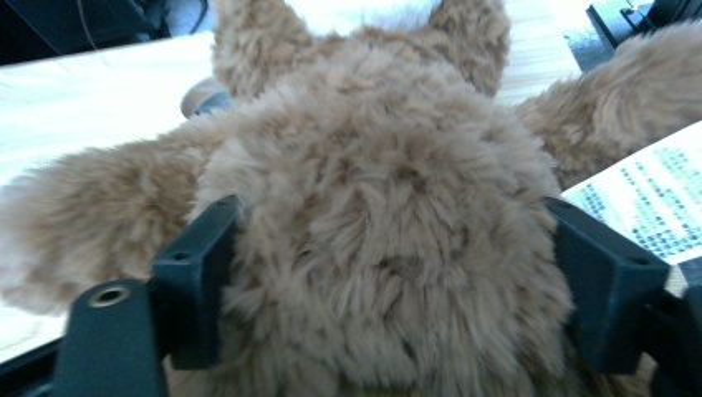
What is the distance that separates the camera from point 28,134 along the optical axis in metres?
0.288

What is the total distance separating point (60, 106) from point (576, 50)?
47.70 inches

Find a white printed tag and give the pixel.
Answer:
(646,199)

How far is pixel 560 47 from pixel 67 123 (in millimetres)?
370

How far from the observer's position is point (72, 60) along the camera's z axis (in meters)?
0.335

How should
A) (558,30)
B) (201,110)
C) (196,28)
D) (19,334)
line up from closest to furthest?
(19,334) < (558,30) < (201,110) < (196,28)

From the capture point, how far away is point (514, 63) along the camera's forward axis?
22.9cm

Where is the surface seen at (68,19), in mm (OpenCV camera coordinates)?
(-943, -601, 1197)

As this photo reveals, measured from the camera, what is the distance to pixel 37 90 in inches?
12.60

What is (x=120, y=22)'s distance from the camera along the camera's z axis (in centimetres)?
130.2

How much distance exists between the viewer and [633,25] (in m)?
1.006

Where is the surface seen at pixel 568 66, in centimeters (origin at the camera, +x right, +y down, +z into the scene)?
(13.6, -8.2, 22.3)

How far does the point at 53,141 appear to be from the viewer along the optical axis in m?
0.278

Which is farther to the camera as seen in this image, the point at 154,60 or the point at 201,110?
the point at 154,60

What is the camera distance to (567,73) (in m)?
0.220

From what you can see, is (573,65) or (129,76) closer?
(573,65)

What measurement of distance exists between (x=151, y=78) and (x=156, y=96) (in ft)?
0.085
